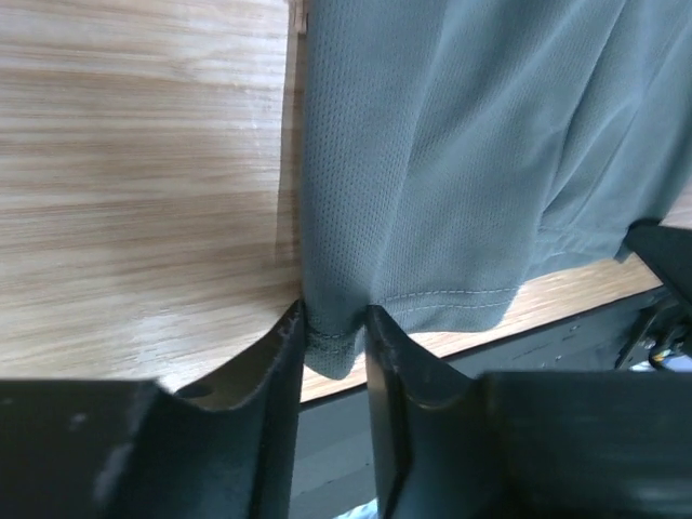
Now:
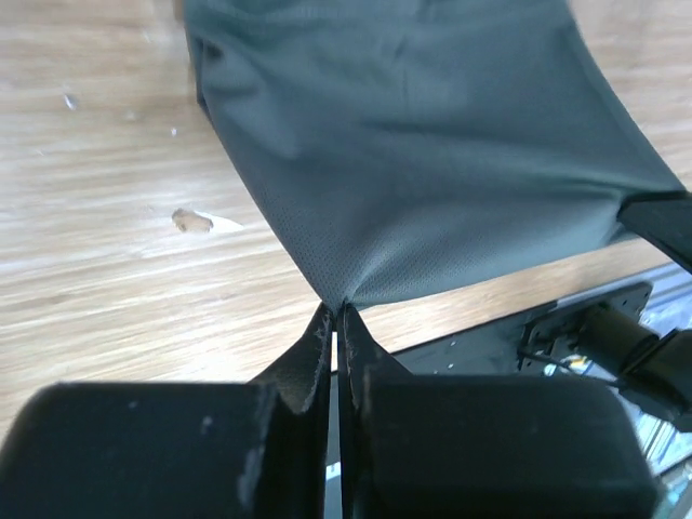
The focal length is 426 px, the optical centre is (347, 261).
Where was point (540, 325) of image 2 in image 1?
[660, 313]
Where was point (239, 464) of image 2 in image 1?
on the gripper
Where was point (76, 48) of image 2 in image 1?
out of view
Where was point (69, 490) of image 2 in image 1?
on the gripper
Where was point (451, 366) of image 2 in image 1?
[559, 358]
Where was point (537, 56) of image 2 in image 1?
out of view
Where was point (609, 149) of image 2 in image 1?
out of view
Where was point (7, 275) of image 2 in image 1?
out of view
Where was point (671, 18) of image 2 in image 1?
out of view
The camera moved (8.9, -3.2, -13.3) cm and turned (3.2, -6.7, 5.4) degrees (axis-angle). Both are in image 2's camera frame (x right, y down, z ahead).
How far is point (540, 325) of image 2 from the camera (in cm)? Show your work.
Match in image 1: (660, 313)
Lens distortion: small
Without the rotation = (660, 313) rotated by (-3.2, 6.7, -5.4) degrees = (752, 308)
Disparity in x = 752 − 540 = 212 px
Pixels from centre = 752 − 347 = 405 px
Depth = (focal length × move right − pixels from centre × move ahead) ÷ disparity = (426 × 8.9 − 405 × (-13.3)) ÷ 212 = (3791.4 − (-5386.5)) ÷ 212 = 9177.9 ÷ 212 = 43.3 cm
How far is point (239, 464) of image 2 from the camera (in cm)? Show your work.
Match in image 1: it moves with the camera, so can't triangulate
Depth ≈ 3.0 cm
